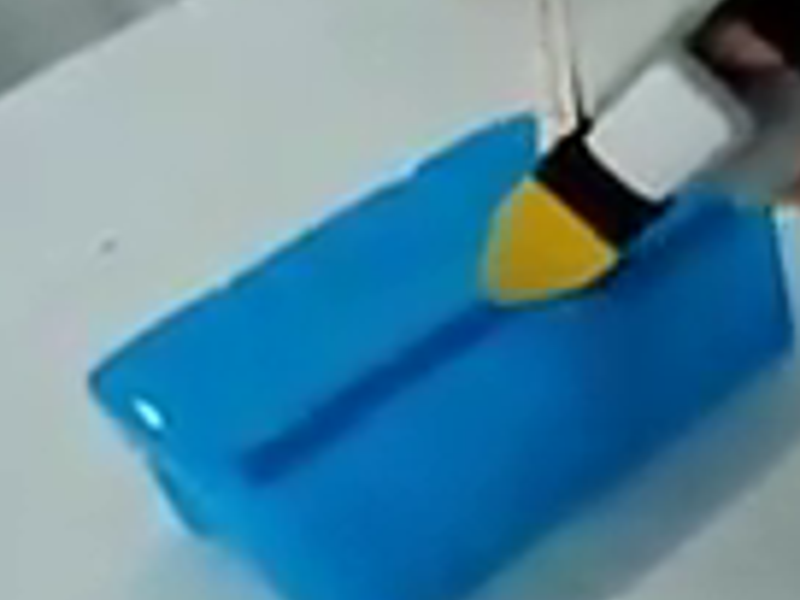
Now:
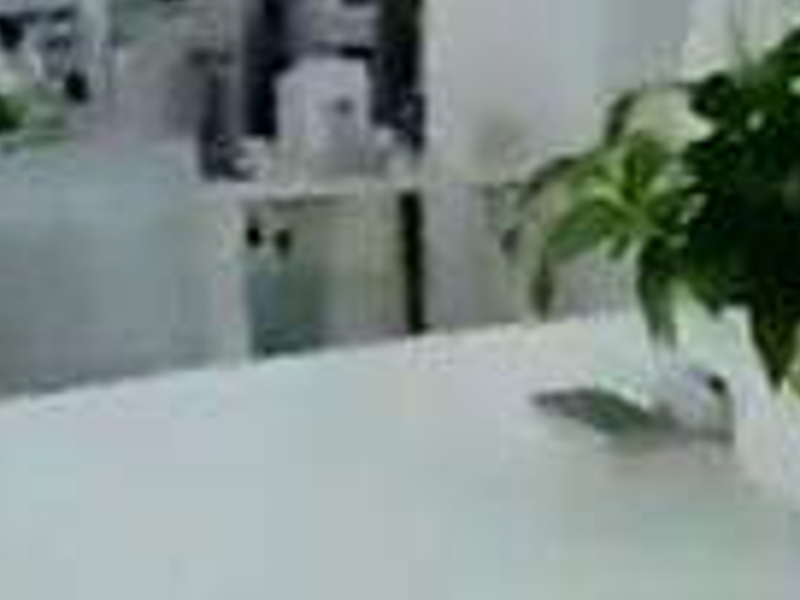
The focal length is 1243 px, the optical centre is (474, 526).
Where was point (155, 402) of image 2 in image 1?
[88, 68]
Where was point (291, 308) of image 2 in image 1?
out of view
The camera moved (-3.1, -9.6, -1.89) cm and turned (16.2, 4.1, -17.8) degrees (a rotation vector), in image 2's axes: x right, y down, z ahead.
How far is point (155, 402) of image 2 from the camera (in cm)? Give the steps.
Same point in image 1: (88, 68)
Lens distortion: too large to triangulate
Depth by eye ≈ 106.3 cm
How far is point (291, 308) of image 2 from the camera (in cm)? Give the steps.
Same point in image 1: out of view, so can't triangulate
Depth by eye ≈ 395.8 cm
